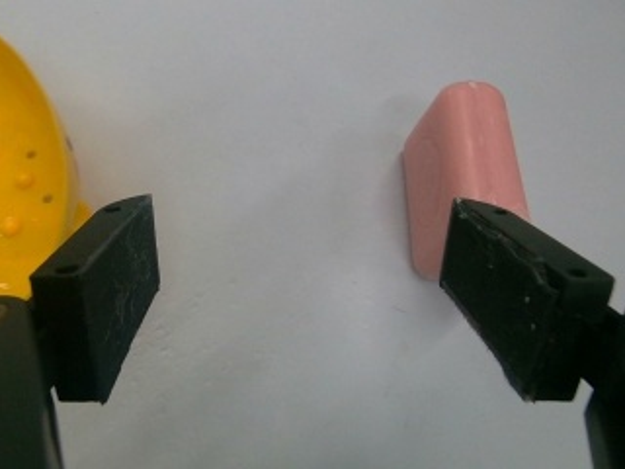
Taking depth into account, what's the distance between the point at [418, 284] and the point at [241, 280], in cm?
8.3 cm
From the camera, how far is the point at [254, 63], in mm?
239 mm
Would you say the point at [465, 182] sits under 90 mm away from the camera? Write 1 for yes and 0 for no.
0
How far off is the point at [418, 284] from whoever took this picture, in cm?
20.5 cm
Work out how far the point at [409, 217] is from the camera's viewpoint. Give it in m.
0.212 m
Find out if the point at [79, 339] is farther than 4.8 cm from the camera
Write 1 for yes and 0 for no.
1
